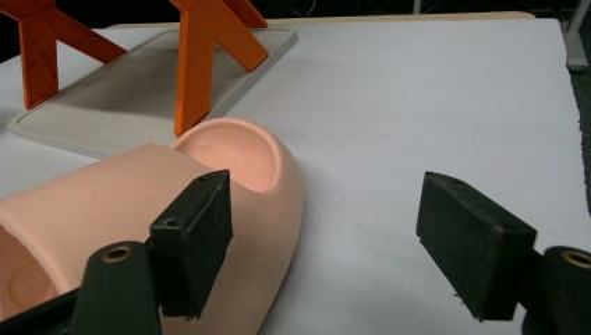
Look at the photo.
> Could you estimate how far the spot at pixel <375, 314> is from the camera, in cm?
Looks like 13.5cm.
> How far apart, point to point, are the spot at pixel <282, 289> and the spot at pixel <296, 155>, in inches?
About 3.9in.
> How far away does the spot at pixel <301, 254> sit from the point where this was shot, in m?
It's 0.162m away.
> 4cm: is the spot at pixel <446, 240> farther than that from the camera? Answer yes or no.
Yes
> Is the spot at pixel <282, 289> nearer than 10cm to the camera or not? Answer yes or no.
No
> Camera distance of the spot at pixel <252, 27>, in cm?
40.1cm or so.
